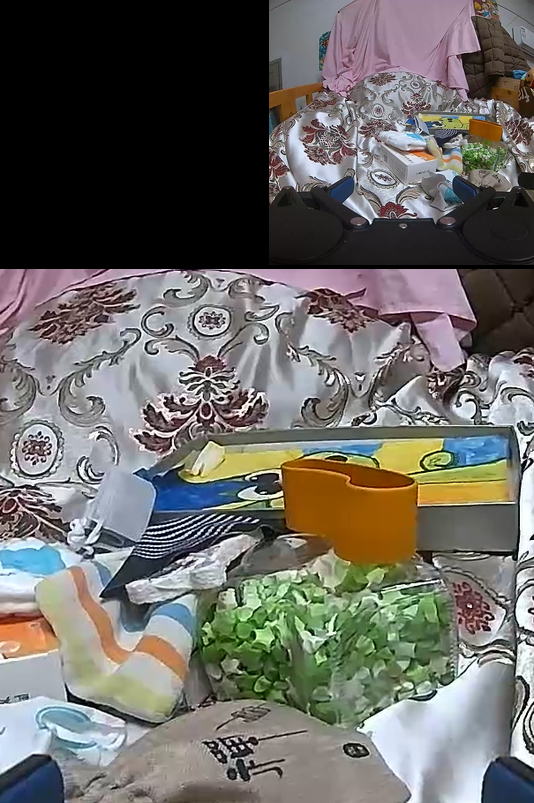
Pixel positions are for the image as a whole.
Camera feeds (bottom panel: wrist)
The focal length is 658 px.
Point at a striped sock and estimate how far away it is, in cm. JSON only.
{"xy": [125, 644], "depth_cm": 36.2}
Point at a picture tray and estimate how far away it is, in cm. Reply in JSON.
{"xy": [443, 472], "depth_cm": 62.9}
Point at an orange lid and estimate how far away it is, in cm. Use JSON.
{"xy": [350, 512], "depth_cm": 34.7}
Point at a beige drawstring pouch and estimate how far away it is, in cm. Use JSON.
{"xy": [258, 776], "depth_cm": 24.8}
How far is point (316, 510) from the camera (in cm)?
37.8
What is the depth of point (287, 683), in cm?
35.3
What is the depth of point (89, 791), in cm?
23.8
